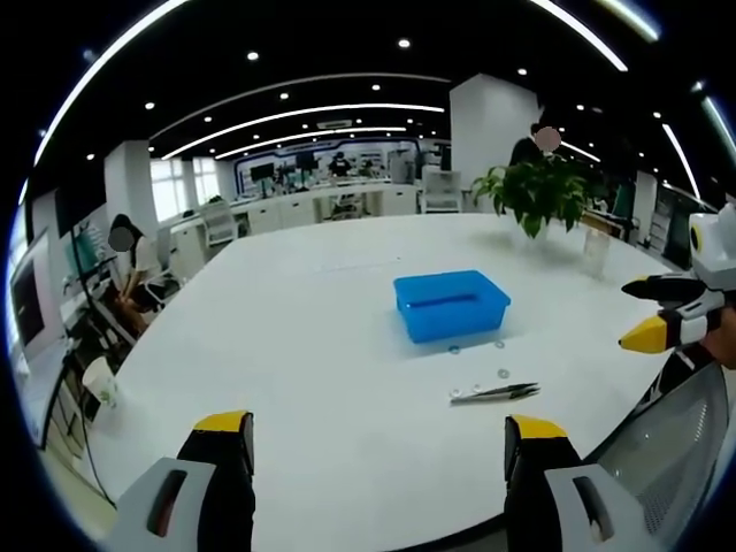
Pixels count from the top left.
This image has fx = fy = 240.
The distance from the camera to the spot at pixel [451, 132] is 3.14 m.
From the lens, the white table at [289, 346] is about 0.35 m away.
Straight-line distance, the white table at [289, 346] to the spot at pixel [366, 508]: 0.26 m.
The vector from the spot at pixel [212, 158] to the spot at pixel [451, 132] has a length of 5.66 m.
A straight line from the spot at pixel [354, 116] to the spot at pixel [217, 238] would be 4.18 m long.
